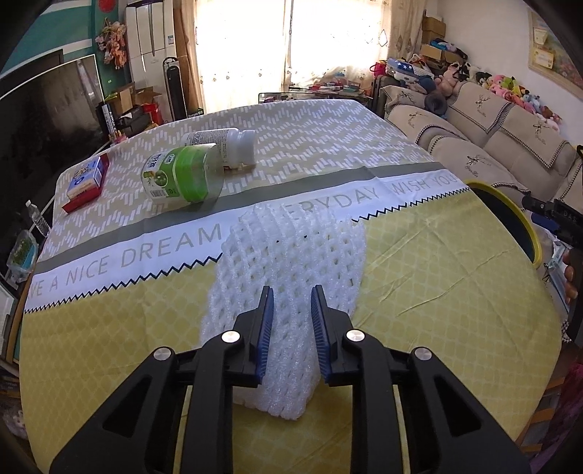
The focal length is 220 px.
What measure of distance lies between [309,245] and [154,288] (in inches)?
4.56

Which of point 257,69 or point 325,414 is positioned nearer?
point 325,414

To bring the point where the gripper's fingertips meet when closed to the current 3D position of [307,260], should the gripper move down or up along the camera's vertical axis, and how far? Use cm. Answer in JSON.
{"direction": "up", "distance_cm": 2.2}

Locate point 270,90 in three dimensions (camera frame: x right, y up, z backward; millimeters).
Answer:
(-236, 1809, -2268)

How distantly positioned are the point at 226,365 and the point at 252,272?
7.7cm

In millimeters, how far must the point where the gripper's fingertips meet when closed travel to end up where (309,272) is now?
20

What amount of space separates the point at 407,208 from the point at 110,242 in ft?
0.980

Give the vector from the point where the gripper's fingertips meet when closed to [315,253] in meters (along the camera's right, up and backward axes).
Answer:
(0.017, 0.026, -0.011)

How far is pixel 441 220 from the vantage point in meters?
0.193

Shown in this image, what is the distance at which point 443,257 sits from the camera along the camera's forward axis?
0.530 ft

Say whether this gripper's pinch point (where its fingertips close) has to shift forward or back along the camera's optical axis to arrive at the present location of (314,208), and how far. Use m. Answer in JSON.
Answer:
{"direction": "forward", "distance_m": 0.068}

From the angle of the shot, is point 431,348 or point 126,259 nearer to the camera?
point 431,348

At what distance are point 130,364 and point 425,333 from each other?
19.6 centimetres

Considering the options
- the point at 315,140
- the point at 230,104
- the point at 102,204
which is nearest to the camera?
the point at 102,204

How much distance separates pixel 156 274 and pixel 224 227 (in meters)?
0.069

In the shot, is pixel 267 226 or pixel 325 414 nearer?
pixel 325 414

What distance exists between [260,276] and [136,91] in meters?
2.346

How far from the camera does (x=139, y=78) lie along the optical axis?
1.438 m

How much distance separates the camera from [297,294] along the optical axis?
5.02 inches

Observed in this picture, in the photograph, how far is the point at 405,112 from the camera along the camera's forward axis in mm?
1507

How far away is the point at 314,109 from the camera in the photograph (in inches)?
14.33

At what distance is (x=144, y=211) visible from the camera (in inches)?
7.72

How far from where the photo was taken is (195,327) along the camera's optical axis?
0.408ft

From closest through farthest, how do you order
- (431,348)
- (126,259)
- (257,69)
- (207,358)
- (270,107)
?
(207,358)
(431,348)
(126,259)
(270,107)
(257,69)

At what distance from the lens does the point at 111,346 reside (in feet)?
0.348

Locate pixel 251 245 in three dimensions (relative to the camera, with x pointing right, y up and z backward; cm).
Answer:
(-2.5, -0.3, -14.6)

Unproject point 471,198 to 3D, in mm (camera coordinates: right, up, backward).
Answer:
(248, 57, -227)
